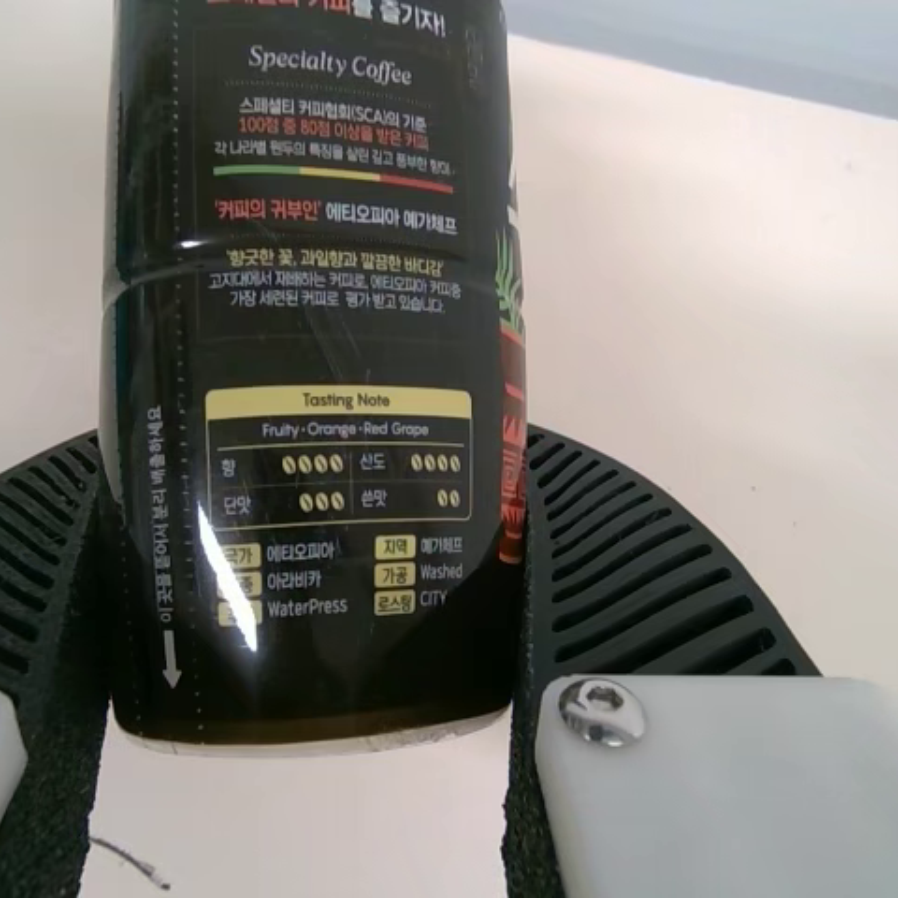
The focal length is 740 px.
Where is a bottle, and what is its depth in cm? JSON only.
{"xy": [311, 431], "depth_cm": 8.6}
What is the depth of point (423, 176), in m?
0.092
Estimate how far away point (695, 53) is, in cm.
33.2
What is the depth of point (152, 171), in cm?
8.9
